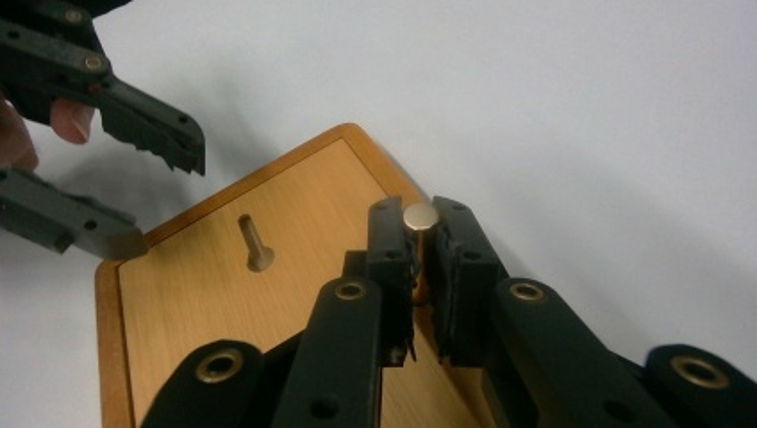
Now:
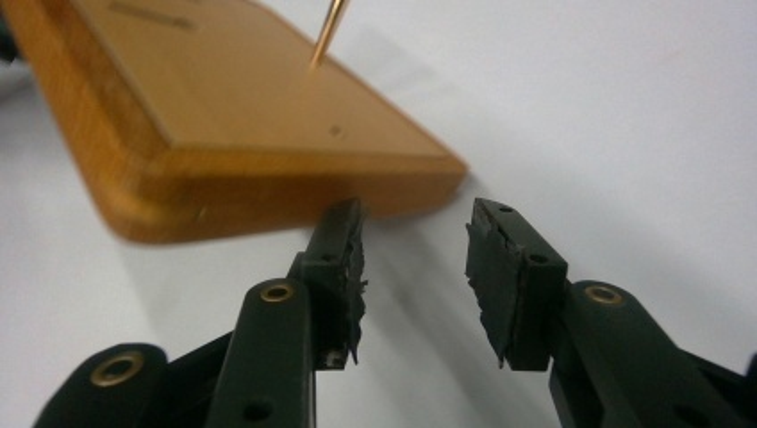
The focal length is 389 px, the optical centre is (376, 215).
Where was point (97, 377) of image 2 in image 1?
on the gripper
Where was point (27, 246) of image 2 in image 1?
out of view
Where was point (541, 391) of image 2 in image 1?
out of view
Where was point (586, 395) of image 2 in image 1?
on the gripper
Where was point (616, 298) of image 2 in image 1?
on the gripper
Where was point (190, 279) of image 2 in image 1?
out of view
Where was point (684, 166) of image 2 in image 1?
out of view
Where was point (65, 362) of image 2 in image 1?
out of view
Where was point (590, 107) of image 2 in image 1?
out of view
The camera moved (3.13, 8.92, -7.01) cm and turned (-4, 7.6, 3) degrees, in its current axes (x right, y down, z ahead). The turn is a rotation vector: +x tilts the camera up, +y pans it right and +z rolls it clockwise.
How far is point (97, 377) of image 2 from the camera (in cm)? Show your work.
In image 1: it moves with the camera, so can't triangulate
Depth by eye ≈ 5.2 cm
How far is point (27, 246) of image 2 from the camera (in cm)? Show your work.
In image 1: out of view, so can't triangulate
Depth by eye ≈ 18.4 cm
